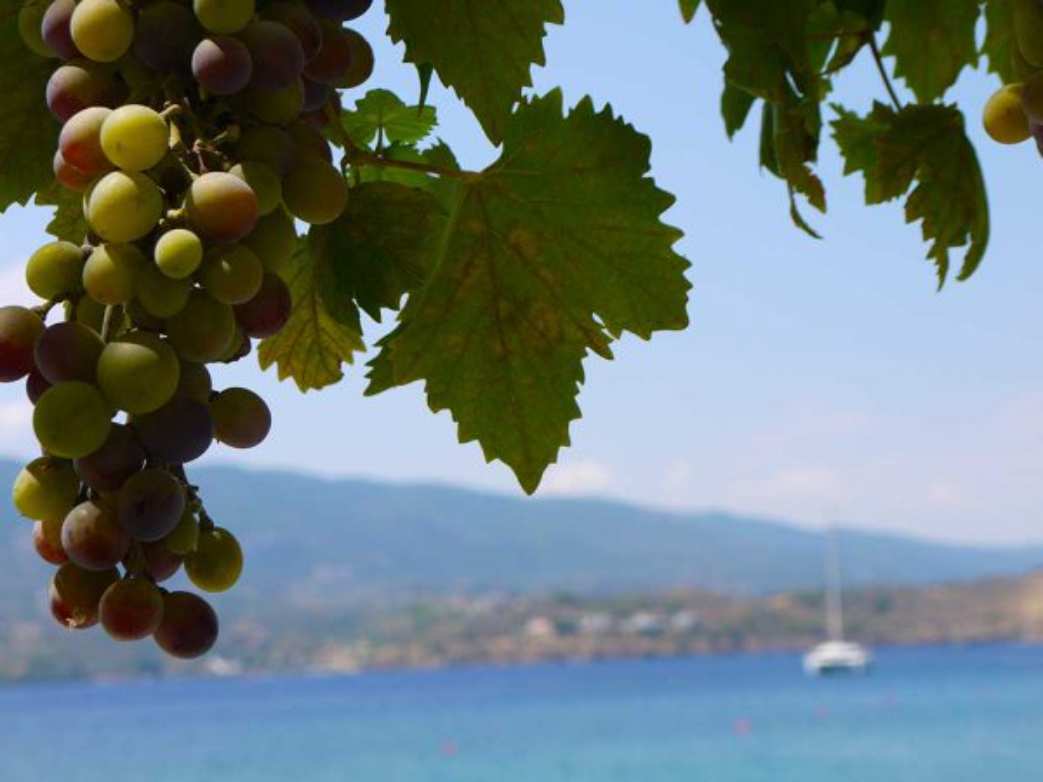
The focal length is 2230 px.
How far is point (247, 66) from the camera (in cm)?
49.7
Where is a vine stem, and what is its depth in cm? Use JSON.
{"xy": [883, 72], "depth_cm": 70.1}
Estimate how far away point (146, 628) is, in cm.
47.8
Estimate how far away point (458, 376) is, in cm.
59.2
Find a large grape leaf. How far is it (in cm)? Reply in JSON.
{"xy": [539, 284], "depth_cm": 59.2}
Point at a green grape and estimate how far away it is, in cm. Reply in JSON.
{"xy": [138, 372], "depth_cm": 48.0}
